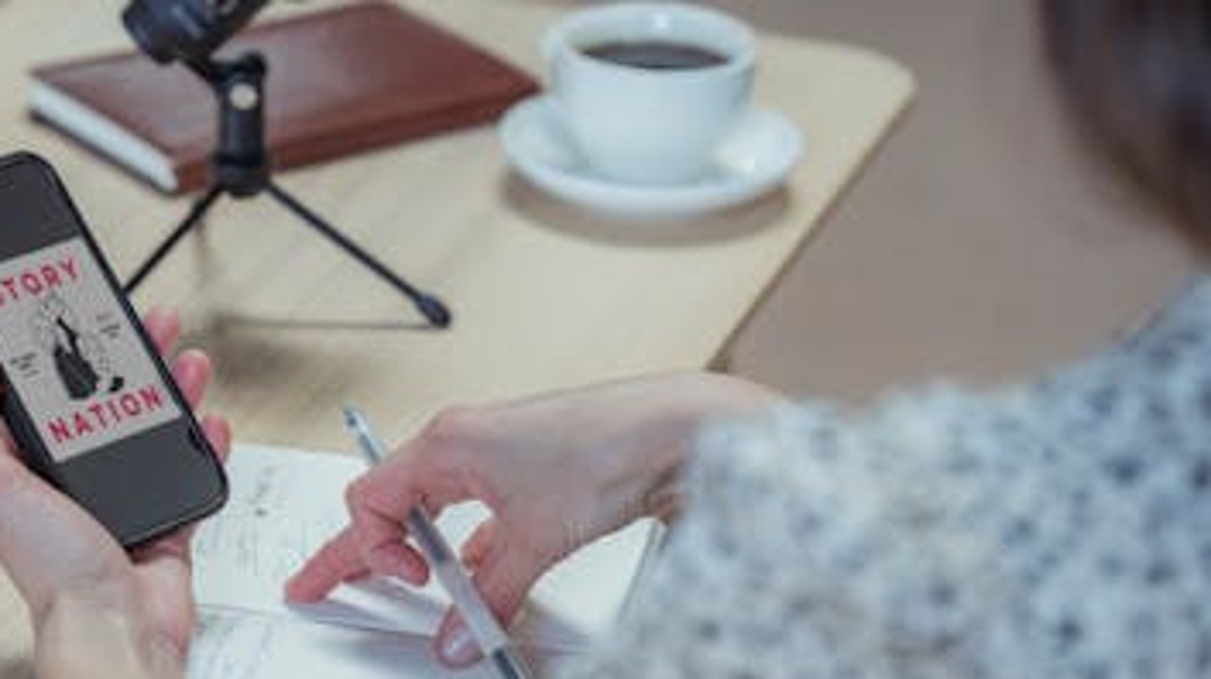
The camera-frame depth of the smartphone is 1.49 metres.
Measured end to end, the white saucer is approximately 0.13 metres.
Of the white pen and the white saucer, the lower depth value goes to the white pen.
